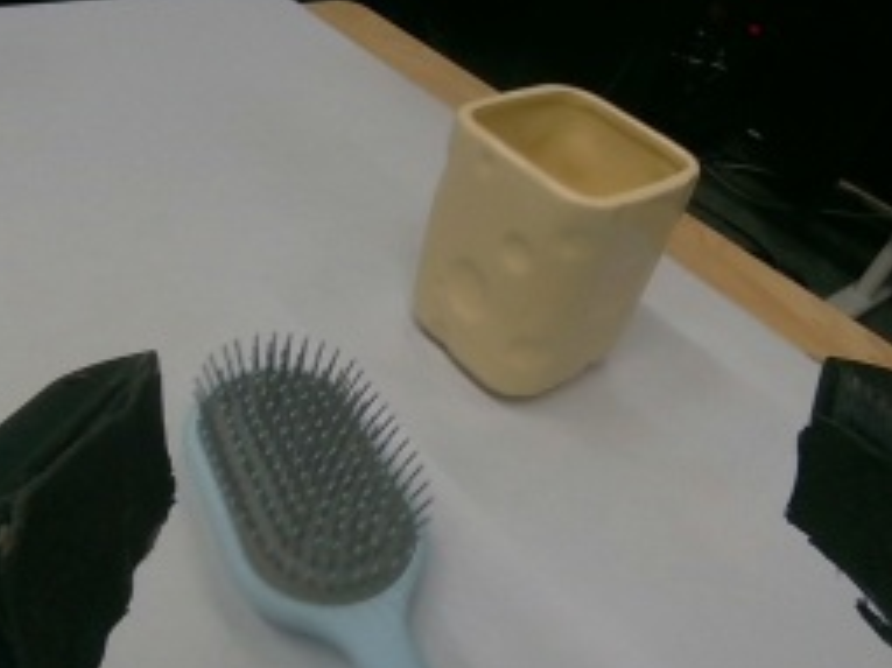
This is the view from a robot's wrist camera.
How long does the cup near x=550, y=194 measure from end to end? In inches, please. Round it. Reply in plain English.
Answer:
I'd put the cup near x=550, y=194 at 5 inches.
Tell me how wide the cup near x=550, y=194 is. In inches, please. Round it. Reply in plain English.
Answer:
It measures about 4 inches.
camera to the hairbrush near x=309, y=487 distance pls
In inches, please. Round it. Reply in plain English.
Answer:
Roughly 10 inches from the viewpoint.
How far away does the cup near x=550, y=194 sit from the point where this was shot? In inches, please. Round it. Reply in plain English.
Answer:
11 inches, roughly.
